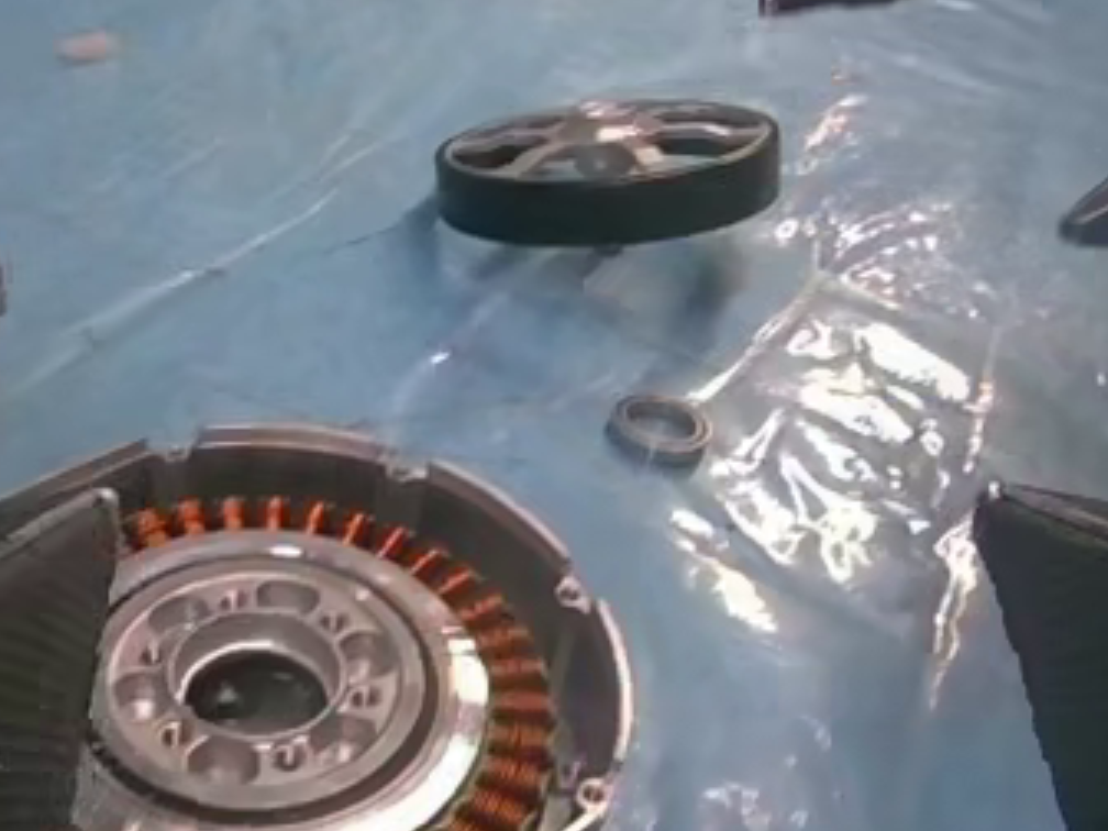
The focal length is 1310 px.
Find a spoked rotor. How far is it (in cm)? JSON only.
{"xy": [605, 169], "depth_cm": 29.6}
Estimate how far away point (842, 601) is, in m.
0.245
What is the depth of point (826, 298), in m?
0.330
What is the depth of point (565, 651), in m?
0.186
